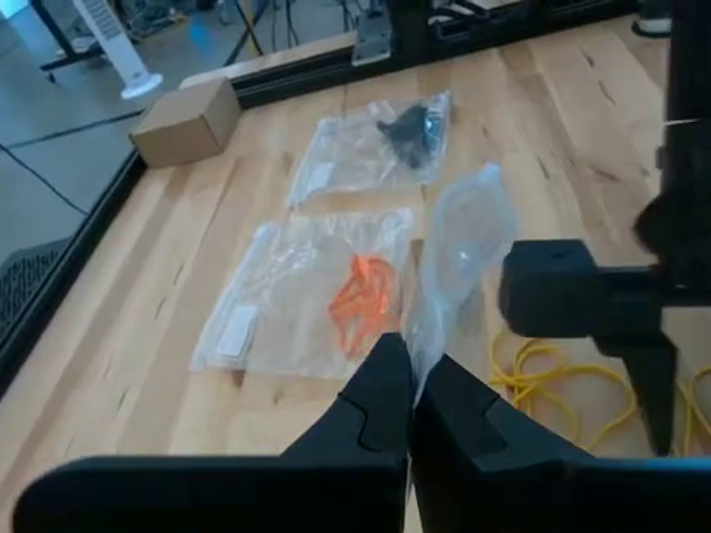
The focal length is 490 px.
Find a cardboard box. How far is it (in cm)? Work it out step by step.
Pixel: (181, 133)
Opposite edges: (135, 142), (238, 108)
Apparent span = √((238 − 135)² + (142 − 108)²) = 108 px
Actual span ≈ 13.6 cm
Distance from the camera = focal length × actual span / apparent span = 490 × 13.6 / 108 = 61.7 cm
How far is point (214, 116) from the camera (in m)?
0.59
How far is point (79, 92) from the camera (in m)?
3.53
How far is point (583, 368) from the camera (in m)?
0.28
